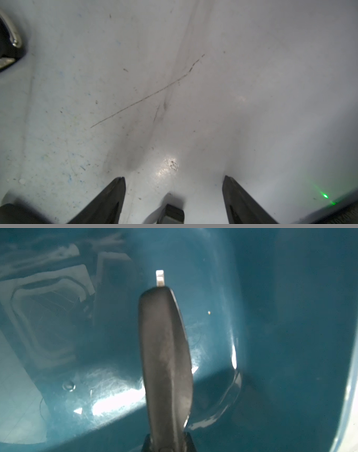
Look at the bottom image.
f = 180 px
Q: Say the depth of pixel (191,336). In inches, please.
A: ~4 inches
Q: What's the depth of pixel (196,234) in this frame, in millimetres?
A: ~95 millimetres
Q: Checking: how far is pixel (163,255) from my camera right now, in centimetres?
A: ~9 centimetres
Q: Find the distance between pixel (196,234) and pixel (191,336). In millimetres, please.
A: ~53 millimetres
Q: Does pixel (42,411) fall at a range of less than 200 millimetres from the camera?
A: Yes
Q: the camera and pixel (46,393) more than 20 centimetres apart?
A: No
